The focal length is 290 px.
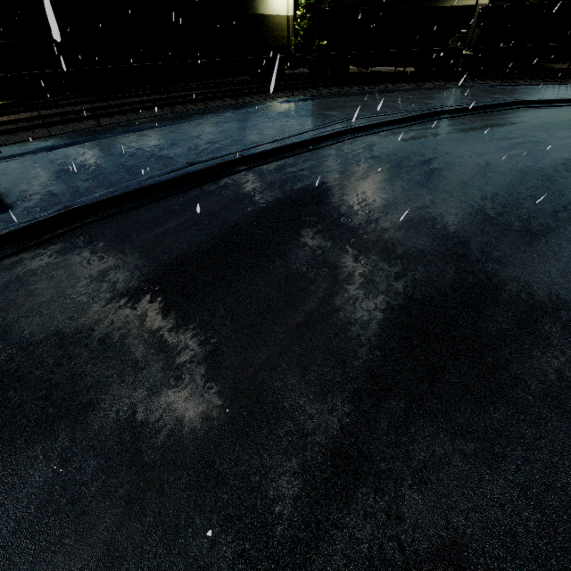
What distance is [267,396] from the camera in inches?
124

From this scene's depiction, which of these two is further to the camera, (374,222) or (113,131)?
(113,131)

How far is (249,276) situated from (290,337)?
1465 millimetres

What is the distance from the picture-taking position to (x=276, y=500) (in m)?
2.44

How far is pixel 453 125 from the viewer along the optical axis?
1224 cm

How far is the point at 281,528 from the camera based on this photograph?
2299mm

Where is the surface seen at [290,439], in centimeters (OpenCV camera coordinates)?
(5, 152, 281)

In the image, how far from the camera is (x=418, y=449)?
272 centimetres

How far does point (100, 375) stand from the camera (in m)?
3.40

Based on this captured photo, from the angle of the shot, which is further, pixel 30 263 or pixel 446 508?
pixel 30 263

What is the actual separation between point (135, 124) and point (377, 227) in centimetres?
1322

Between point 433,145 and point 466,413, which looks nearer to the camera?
point 466,413

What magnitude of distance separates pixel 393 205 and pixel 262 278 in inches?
152

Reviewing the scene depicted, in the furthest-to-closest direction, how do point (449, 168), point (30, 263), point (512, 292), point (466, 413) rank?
point (449, 168)
point (30, 263)
point (512, 292)
point (466, 413)

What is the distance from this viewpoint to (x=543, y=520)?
2.30 m

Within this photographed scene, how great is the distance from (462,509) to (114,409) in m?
3.43

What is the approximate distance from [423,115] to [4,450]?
16.5 meters

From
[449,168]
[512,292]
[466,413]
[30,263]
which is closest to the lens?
[466,413]

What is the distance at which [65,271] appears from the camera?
4.97 m

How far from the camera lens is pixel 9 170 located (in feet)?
27.2

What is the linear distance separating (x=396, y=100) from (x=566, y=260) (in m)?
14.7

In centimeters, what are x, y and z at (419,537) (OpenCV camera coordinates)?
(105, 198, 224)

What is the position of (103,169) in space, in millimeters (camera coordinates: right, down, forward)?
(-5237, -3342, 8195)
